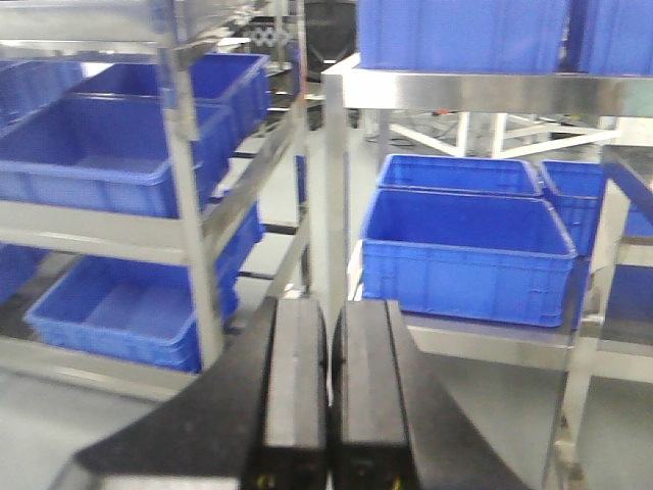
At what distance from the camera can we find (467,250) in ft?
3.356

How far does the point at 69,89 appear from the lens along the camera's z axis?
1.365 m

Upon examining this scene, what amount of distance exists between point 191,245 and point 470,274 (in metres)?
0.581

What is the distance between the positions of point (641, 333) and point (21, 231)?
1.361 meters

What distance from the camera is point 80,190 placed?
1075 mm

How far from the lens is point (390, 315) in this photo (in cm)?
10.5

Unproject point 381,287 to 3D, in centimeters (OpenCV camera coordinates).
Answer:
(14.5, 14.4, 110.0)

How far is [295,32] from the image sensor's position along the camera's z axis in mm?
1427

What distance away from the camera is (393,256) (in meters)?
1.063

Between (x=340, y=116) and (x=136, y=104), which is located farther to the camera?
(x=136, y=104)

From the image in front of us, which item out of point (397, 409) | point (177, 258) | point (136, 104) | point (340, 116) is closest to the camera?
point (397, 409)

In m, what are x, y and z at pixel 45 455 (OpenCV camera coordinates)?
(-0.653, 0.569, 1.233)

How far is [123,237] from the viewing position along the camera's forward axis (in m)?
1.103

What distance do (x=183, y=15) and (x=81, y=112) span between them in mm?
644

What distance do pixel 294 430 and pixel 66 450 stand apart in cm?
141.2

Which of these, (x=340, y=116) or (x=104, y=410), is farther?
(x=104, y=410)

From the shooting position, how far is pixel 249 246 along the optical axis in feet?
5.295

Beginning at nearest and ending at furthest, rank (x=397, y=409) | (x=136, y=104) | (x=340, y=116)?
(x=397, y=409) < (x=340, y=116) < (x=136, y=104)

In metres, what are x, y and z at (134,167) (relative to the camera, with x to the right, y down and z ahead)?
(-0.490, -0.146, 1.378)

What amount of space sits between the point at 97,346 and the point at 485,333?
0.928 meters

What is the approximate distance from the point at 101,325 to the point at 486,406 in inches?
42.44

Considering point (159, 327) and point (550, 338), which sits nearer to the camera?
point (550, 338)

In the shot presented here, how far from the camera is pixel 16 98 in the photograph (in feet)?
4.093
